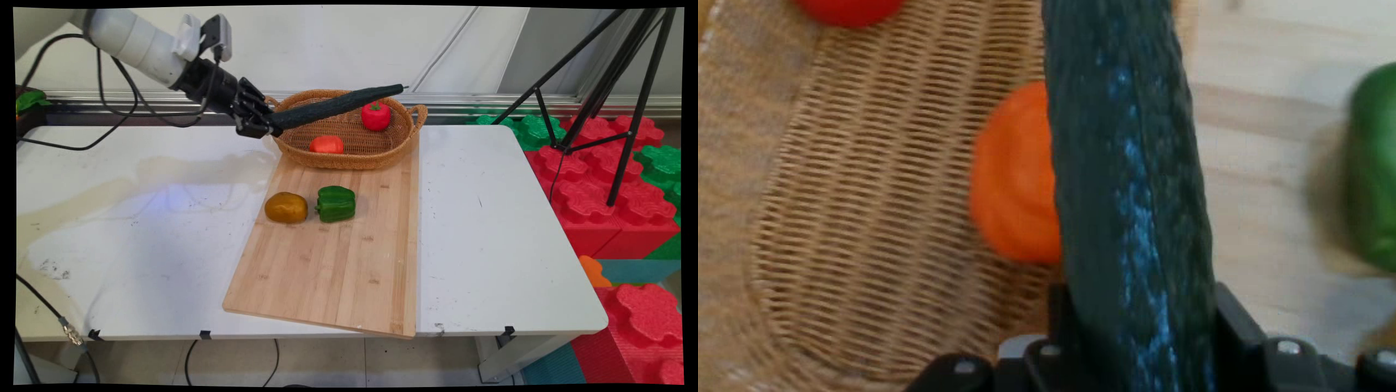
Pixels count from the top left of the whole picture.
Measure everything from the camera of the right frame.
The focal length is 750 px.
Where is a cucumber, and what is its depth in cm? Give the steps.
Location: (1124, 171)
Endpoints: (1057, 177), (1197, 159)
Apparent size = sqrt((1197 - 1057)^2 + (177 - 159)^2) = 141 px
Physical size: about 2.9 cm
Depth = focal length * physical size / apparent size = 750 * 2.9 / 141 = 15.4 cm
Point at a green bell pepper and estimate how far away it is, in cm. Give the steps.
Location: (1372, 171)
Endpoints: (1368, 74), (1368, 262)
Apparent size = 262 - 74 = 188 px
Physical size: about 8.2 cm
Depth = focal length * physical size / apparent size = 750 * 8.2 / 188 = 32.7 cm
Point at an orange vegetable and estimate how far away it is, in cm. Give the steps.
Location: (1017, 190)
Endpoints: (1004, 101), (1017, 261)
Apparent size = sqrt((1017 - 1004)^2 + (261 - 101)^2) = 161 px
Physical size: about 7.2 cm
Depth = focal length * physical size / apparent size = 750 * 7.2 / 161 = 33.5 cm
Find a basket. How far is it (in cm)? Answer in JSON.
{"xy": [787, 257], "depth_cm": 39.9}
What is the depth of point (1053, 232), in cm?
31.5
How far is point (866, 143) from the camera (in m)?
0.42
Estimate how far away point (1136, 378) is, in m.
0.14
